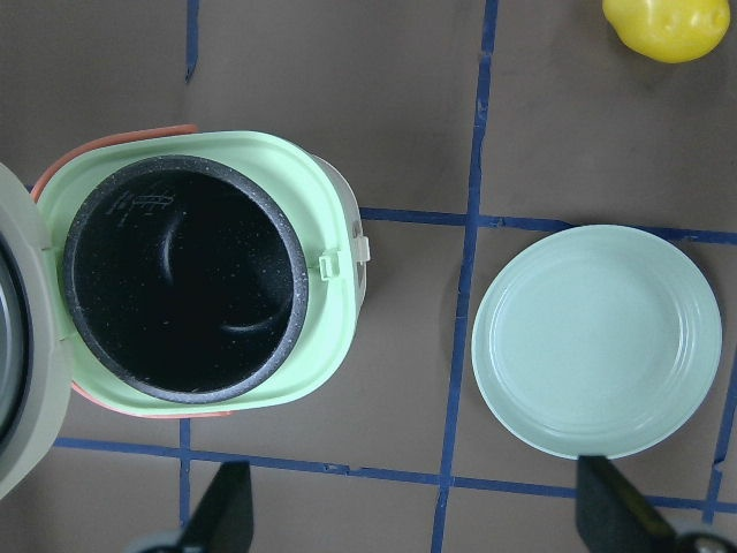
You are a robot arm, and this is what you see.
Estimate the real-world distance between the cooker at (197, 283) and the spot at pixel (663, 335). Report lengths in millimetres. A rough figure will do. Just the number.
381
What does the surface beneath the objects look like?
It is a flat grey-brown surface marked with a grid of blue lines that look like tape.
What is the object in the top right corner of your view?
It is a shiny yellow object that looks like a toy fruit or vegetable, partly cut off by the edge of the picture.
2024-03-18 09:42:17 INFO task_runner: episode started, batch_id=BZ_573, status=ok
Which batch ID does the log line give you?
BZ_573
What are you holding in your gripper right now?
Nothing.
